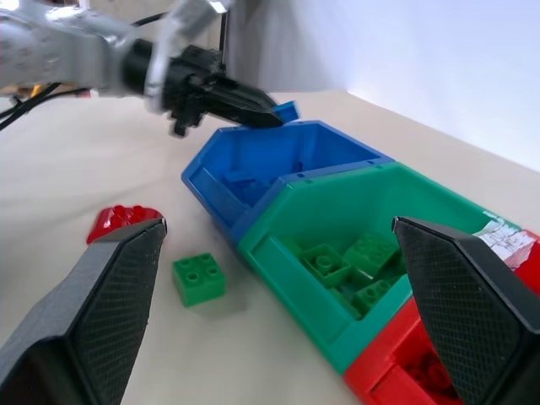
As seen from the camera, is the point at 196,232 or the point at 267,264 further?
the point at 196,232

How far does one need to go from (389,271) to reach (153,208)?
0.709ft

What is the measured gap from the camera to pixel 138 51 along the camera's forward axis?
276mm

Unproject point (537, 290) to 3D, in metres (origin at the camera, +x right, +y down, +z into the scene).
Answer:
(0.187, 0.061, 0.227)

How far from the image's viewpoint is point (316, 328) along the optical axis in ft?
0.678

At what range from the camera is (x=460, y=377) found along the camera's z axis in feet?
0.233

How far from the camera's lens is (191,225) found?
320 mm

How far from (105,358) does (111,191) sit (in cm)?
32.2

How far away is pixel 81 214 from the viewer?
314 millimetres

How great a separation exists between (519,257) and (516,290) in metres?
0.216

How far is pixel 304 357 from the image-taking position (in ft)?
0.707

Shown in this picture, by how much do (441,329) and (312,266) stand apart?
0.193 metres

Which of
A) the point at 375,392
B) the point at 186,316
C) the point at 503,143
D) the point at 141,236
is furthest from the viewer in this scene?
the point at 503,143

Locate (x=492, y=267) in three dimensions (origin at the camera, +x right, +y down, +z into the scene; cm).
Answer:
(4.6, 1.3, 6.7)

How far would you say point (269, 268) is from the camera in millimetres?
244

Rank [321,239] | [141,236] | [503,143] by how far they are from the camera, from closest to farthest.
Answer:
[141,236], [321,239], [503,143]

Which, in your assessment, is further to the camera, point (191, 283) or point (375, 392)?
point (191, 283)

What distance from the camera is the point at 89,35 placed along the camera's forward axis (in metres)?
0.259

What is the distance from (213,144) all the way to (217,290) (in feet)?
0.494

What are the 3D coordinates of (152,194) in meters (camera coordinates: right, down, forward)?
(-0.121, -0.008, 0.360)

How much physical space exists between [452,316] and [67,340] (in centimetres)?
7.6

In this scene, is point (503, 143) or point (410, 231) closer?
point (410, 231)

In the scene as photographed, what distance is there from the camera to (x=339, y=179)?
27.6 centimetres
